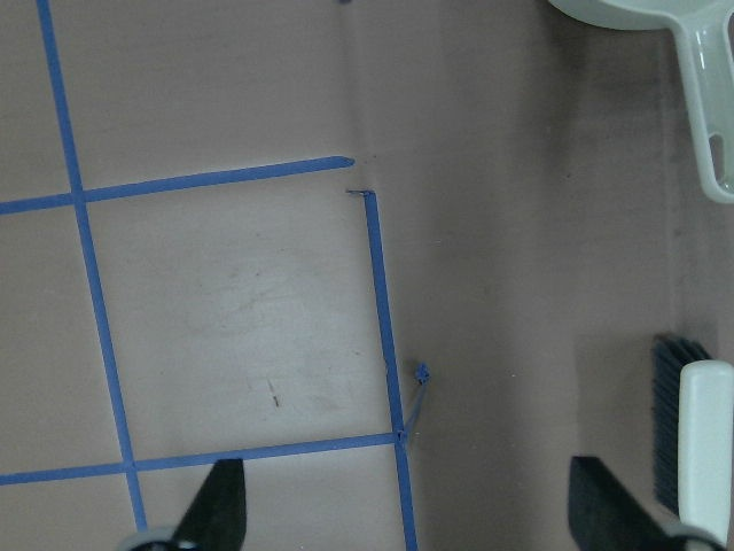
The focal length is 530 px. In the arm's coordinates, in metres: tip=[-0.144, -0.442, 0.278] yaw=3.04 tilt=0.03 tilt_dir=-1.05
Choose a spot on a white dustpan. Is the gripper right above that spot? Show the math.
White dustpan: pixel (696, 22)
Spot straight below the gripper: (394, 316)
Offset right in the picture ≈ 0.204 m
Offset up in the picture ≈ 0.207 m
Picture right, in the arm's axes = (cos(yaw), sin(yaw)) = (cos(3.04), sin(3.04)) = (-0.995, 0.101)
Picture up, in the arm's axes = (-sin(yaw), cos(yaw)) = (-0.101, -0.995)
Move = offset right × picture right + offset up × picture up = 0.204 × (-0.995, 0.101) + 0.207 × (-0.101, -0.995) = (-0.224, -0.185) m
Target = tip + move = (-0.144, -0.442) + (-0.224, -0.185) = (-0.368, -0.627) m
Length of the move = √((-0.224)² + (-0.185)²) = 0.291 m
Lined up (within 0.02 m)? 0.291 ≥ 0.02, so no
